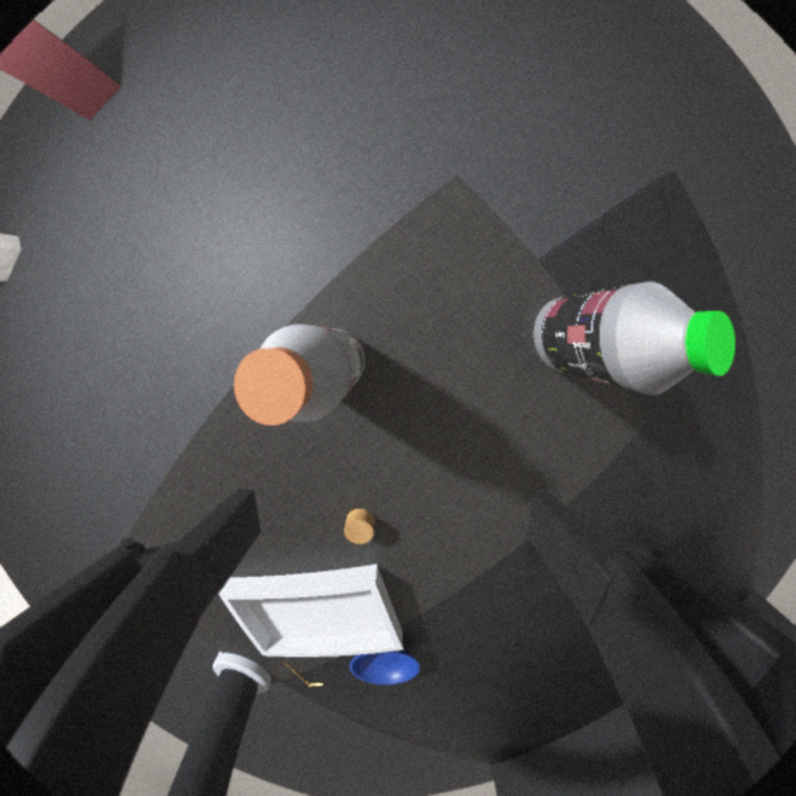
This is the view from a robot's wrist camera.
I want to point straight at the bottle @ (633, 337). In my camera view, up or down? up
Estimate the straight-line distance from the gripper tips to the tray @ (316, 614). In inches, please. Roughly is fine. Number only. 11
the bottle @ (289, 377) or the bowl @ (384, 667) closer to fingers bottle
